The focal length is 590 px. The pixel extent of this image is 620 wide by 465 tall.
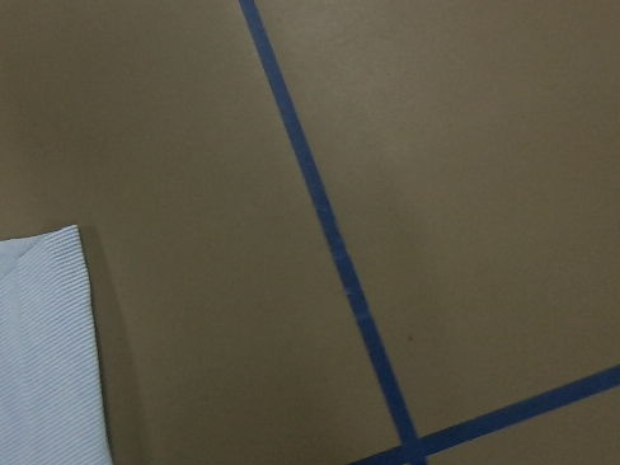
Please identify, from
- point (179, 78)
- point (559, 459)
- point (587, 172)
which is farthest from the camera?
point (179, 78)

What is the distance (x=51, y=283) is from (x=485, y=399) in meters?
0.267

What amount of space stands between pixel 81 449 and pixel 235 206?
6.60 inches

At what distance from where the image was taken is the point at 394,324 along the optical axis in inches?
13.73

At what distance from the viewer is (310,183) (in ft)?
1.202

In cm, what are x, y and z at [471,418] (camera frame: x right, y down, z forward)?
(9.0, 10.3, 33.7)

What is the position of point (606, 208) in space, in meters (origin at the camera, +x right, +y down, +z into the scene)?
(0.172, -0.014, 0.348)

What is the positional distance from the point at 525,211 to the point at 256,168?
0.165 meters

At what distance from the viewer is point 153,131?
0.381m

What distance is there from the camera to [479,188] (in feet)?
1.168

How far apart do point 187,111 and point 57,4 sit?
12.9cm

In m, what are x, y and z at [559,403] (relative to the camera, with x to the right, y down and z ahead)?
(0.137, 0.094, 0.334)

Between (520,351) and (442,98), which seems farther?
(442,98)

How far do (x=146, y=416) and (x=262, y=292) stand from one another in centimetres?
10.0

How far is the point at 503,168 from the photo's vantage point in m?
0.357

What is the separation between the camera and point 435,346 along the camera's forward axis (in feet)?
1.131

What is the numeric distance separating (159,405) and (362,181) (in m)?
0.183

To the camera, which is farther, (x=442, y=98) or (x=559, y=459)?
(x=442, y=98)

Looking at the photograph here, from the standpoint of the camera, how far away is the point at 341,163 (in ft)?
1.202

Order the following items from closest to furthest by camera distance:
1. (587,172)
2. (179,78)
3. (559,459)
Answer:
(559,459) → (587,172) → (179,78)

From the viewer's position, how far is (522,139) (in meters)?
0.358

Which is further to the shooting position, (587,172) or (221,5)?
(221,5)

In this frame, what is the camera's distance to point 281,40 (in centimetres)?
38.3
